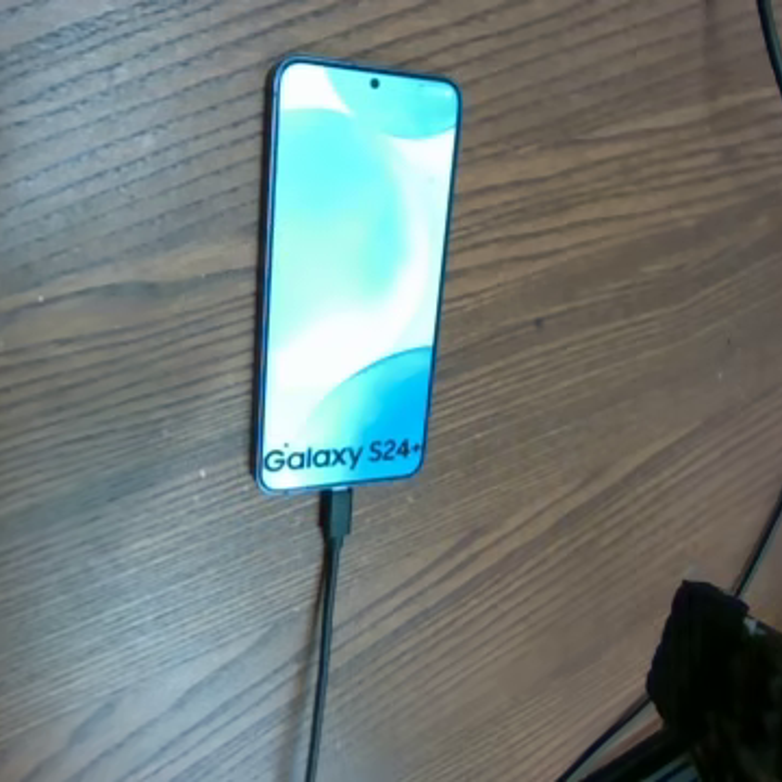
Query: How much does the phone seen at (363,120) measure along its longest side? Give it in inches.
Result: 6.2 inches
